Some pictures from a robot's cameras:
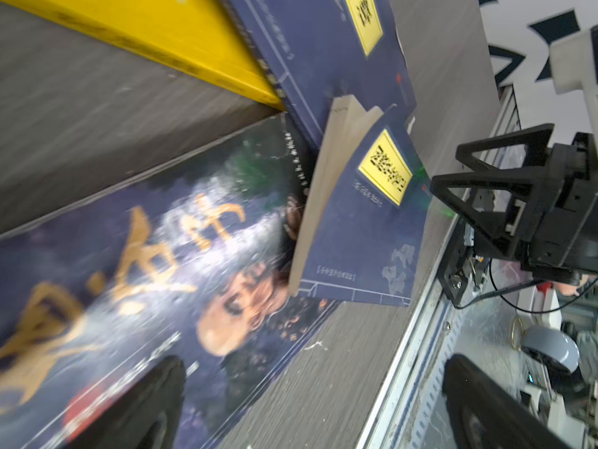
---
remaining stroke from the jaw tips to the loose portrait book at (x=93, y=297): 29 mm
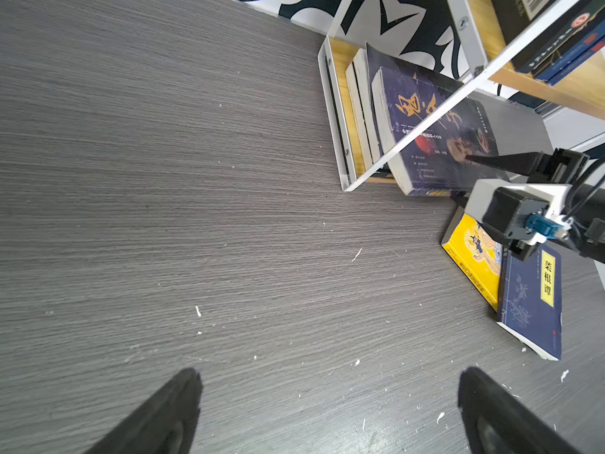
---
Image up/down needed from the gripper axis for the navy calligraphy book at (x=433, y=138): Up
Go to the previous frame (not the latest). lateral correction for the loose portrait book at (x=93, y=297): Left
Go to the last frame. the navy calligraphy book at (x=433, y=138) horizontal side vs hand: Right
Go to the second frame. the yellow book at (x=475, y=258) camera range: 424 mm
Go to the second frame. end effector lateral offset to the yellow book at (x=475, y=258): Right 235 mm
